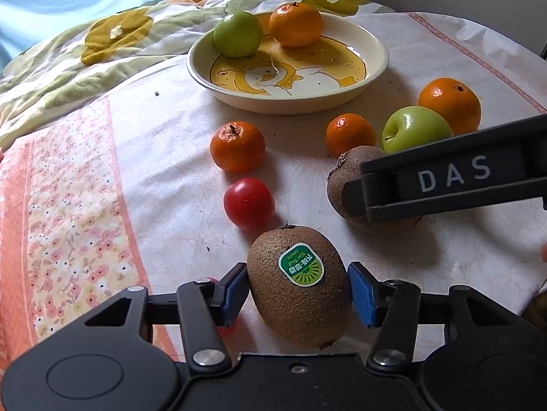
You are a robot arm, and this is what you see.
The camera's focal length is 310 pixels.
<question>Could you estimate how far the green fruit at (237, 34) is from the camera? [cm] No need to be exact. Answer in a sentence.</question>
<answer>The depth of the green fruit at (237, 34) is 28 cm.</answer>
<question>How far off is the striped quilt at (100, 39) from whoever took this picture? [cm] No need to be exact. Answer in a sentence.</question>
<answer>The estimated depth of the striped quilt at (100, 39) from the camera is 71 cm.</answer>
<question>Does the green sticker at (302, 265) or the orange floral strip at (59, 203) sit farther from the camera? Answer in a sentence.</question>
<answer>Seen from the camera, of the green sticker at (302, 265) and the orange floral strip at (59, 203) the further one is the orange floral strip.</answer>
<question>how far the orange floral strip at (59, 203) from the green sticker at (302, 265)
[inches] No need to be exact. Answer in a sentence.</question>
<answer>The real-world distance between the orange floral strip at (59, 203) and the green sticker at (302, 265) is approximately 9 in.</answer>
